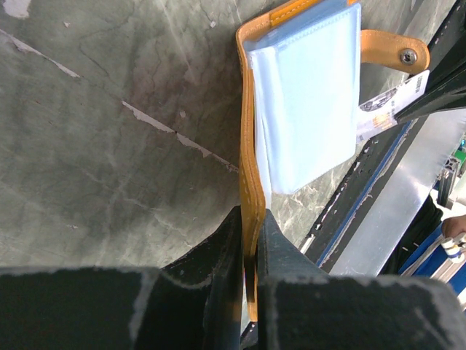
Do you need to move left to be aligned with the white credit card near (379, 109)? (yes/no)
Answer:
No.
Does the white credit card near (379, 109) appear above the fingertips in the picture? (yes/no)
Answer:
Yes.
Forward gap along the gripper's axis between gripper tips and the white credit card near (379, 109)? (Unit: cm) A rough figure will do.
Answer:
The approach depth from the fingertips to the white credit card near (379, 109) is about 9 centimeters.
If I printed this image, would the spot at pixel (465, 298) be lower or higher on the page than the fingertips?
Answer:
In the image, the spot at pixel (465, 298) appears lower than the fingertips.
